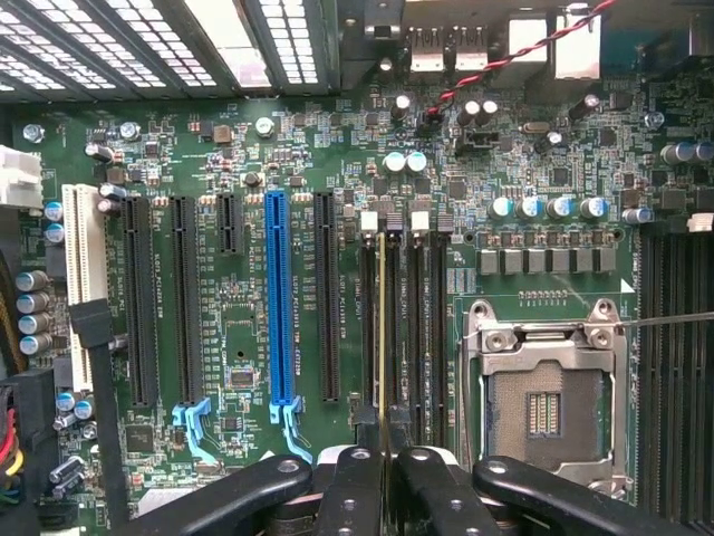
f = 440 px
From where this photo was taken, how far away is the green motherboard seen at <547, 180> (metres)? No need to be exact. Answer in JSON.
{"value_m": 0.19}
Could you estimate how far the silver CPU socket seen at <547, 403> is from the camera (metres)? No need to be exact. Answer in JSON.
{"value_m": 0.20}
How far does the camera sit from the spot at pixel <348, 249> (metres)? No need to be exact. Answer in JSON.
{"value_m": 0.19}
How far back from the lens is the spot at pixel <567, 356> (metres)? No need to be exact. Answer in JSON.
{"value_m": 0.19}
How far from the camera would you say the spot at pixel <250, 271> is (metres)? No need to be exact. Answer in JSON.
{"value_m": 0.19}
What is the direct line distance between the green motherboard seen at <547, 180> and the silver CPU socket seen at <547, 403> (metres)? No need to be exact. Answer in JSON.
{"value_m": 0.10}
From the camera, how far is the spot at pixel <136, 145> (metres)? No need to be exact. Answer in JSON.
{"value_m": 0.19}
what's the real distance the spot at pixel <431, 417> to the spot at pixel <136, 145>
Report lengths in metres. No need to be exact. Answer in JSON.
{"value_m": 0.18}
